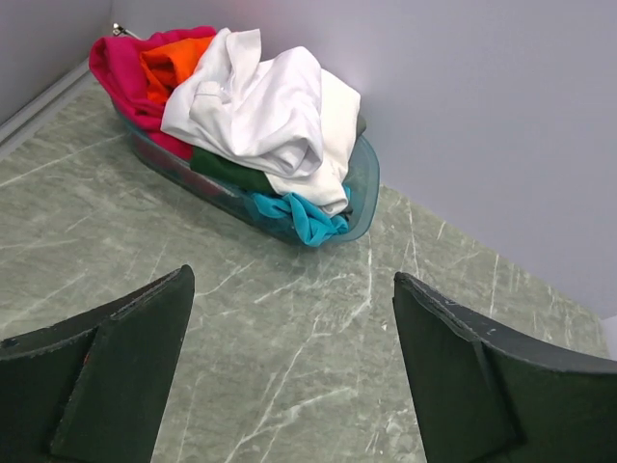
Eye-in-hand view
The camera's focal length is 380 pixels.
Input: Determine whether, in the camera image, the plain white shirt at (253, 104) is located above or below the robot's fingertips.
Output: above
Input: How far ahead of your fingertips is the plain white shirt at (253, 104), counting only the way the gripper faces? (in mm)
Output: 325mm
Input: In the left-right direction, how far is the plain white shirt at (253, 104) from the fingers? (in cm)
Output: 6.3cm to the left
